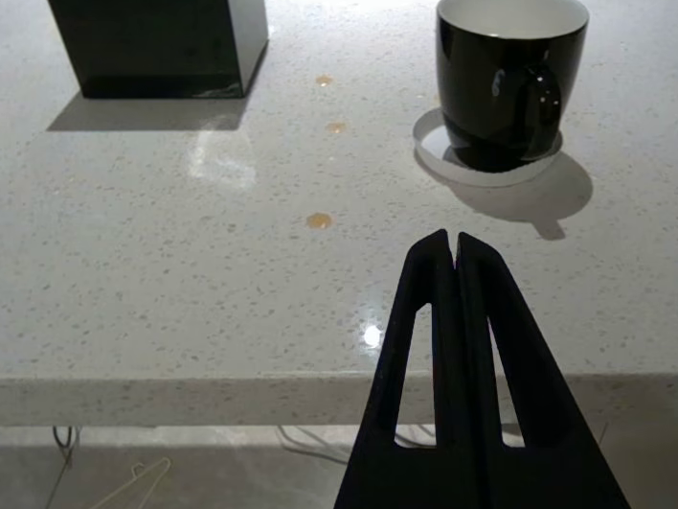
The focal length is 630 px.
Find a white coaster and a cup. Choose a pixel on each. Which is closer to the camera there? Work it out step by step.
White coaster: at (430, 133), depth: about 43.3 cm
Cup: at (485, 103), depth: about 36.9 cm
Comparison: 36.9 < 43.3
Closer: cup
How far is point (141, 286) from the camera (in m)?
0.338
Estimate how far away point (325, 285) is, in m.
0.337
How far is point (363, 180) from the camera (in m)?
0.410
